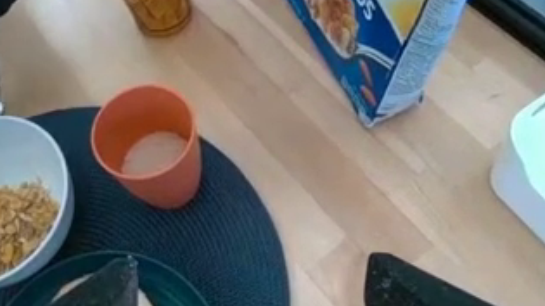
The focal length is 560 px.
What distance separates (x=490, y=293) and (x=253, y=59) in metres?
0.294

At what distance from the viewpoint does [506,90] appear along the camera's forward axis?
531 millimetres

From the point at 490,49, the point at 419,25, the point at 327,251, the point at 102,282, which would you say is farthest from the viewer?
the point at 490,49

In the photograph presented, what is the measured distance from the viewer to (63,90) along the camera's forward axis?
557 millimetres

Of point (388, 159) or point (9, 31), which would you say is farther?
point (9, 31)

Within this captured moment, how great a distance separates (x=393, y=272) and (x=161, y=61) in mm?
501

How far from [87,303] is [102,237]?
424mm

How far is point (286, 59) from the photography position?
0.558m

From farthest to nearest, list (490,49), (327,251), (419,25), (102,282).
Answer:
1. (490,49)
2. (327,251)
3. (419,25)
4. (102,282)

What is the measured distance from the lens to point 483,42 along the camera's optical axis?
1.814 feet

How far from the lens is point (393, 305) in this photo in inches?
3.68

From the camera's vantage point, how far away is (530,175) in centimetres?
42.4

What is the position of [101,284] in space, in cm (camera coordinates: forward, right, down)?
(8.4, -2.7, 2.0)

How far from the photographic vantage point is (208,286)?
0.459m

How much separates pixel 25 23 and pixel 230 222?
13.06 inches

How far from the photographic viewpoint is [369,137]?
20.37 inches

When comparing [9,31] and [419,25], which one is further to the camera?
[9,31]

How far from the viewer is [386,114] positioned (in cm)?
50.0

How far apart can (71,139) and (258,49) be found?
0.665 ft

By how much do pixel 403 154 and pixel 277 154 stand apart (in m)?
0.109

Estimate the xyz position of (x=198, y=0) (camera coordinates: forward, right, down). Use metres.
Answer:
(0.597, -0.080, -0.159)

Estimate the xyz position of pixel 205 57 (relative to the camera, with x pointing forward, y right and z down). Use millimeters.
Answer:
(565, -69, -94)

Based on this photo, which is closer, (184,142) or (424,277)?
(424,277)
